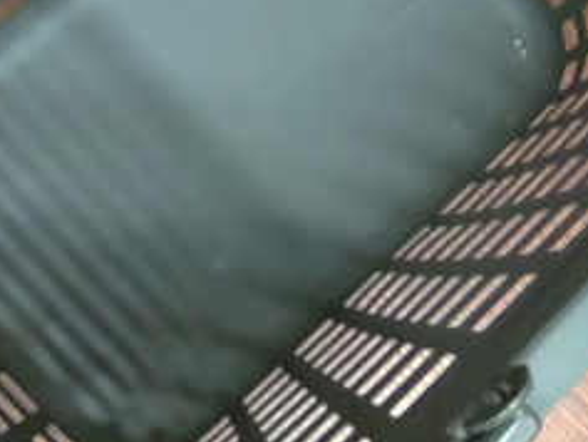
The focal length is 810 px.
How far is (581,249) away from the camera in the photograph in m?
0.23

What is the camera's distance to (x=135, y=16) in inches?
18.10

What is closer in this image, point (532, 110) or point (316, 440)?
point (316, 440)

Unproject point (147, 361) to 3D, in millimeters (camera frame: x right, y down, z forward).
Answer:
(-79, 76, 442)

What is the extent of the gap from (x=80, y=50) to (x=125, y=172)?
71 mm

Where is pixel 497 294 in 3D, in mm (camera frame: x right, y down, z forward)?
(69, 25, 270)

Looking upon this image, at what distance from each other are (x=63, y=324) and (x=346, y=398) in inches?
7.75

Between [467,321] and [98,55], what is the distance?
0.28 meters

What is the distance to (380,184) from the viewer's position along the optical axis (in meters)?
0.47

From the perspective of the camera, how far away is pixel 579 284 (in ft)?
0.70

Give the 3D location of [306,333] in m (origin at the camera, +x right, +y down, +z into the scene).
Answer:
(0.008, 0.063, 0.449)

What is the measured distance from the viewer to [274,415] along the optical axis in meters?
0.36

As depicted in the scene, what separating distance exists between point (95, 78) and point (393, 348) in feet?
0.80

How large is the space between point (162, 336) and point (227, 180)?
9.3 centimetres

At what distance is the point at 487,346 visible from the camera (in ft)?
0.73

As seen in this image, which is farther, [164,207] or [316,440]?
[164,207]

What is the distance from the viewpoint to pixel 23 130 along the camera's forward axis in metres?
0.45

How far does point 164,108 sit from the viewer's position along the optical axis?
1.500ft

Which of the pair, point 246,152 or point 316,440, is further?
point 246,152

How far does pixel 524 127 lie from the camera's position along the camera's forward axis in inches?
18.52

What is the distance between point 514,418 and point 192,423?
0.896ft
